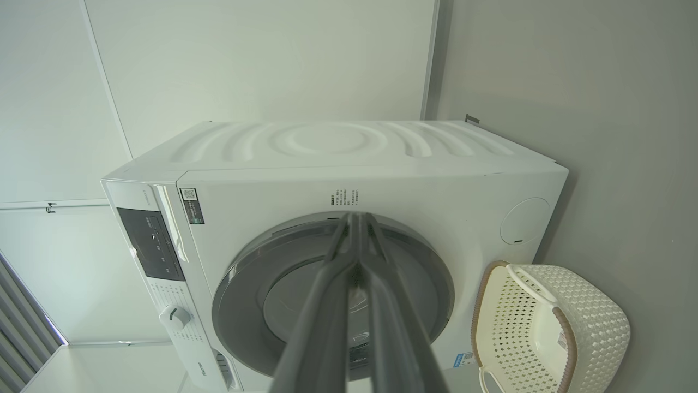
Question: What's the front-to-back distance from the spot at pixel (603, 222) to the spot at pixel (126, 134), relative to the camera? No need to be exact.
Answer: 56 centimetres

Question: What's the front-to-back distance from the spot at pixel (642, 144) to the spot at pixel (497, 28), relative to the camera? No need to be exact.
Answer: 33 centimetres

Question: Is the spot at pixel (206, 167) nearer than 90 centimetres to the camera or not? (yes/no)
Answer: yes

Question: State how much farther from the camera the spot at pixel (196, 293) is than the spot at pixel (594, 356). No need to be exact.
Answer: 14 centimetres

